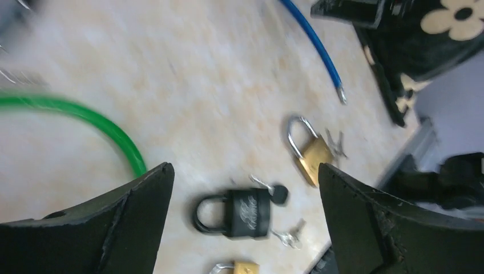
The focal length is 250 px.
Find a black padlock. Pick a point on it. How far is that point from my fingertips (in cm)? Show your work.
Where the fingertips would meet: pixel (246, 169), depth ≈ 14.9 cm
Black padlock: pixel (247, 202), depth ≈ 26.4 cm
Ahead = object depth - fingertip depth = 26.4 - 14.9 = 11.5 cm
Right of the fingertips ≈ 0.2 cm
Down from the fingertips ≈ 5.0 cm
Distance = sqrt(ahead^2 + right^2 + down^2) = sqrt(11.5^2 + 0.2^2 + 5.0^2) = 12.5 cm
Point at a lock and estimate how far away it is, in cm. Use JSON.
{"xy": [315, 154], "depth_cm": 35.6}
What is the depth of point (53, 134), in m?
0.197
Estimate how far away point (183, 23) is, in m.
0.284
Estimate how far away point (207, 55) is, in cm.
29.5
